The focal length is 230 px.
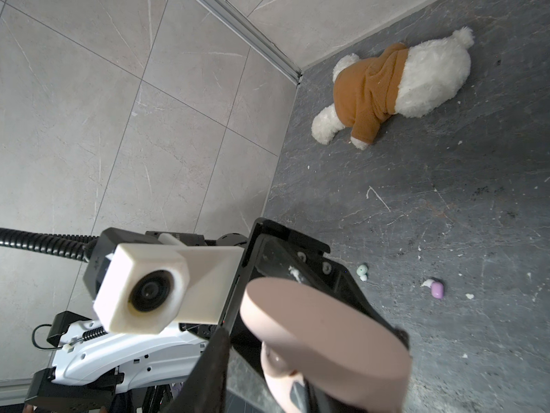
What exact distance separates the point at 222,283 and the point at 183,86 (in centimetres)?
66.0

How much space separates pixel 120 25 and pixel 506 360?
0.92 meters

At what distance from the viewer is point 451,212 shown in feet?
1.20

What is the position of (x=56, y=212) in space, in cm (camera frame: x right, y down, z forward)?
(-50.9, 1.4, 51.7)

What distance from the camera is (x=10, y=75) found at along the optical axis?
0.45 m

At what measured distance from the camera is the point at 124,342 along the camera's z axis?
0.29 meters

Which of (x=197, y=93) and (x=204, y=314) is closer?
(x=204, y=314)

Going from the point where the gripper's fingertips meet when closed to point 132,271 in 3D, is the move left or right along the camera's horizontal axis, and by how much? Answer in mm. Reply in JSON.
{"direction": "left", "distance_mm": 53}

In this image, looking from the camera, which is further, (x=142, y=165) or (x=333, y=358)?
(x=142, y=165)

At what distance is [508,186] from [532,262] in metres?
0.09

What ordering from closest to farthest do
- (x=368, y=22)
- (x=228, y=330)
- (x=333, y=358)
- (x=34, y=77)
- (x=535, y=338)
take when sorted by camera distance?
(x=333, y=358), (x=228, y=330), (x=535, y=338), (x=34, y=77), (x=368, y=22)

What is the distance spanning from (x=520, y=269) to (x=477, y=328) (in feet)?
0.28

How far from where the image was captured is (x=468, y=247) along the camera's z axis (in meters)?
0.34

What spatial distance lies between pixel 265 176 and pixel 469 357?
2.192 feet

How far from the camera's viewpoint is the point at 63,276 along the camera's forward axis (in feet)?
1.75

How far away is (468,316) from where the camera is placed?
1.043 feet

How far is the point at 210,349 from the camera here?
0.08m

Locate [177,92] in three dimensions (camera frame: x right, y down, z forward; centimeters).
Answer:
(-27.7, -30.0, 64.2)

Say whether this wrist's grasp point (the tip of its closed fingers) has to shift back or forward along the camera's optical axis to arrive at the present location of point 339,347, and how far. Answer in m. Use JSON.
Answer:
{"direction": "back", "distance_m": 0.029}

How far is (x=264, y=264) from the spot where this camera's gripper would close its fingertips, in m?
0.04

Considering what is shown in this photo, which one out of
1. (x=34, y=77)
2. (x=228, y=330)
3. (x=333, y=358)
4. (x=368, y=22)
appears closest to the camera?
(x=333, y=358)

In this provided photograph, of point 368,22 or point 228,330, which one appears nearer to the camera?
point 228,330

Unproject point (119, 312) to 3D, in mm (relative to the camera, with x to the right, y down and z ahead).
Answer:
(-63, 40, 91)

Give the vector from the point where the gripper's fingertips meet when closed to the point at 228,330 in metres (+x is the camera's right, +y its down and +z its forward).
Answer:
(-0.023, 0.018, 0.041)

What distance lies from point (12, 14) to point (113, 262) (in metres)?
0.70

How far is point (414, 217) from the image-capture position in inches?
15.83

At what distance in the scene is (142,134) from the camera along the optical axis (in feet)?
1.98
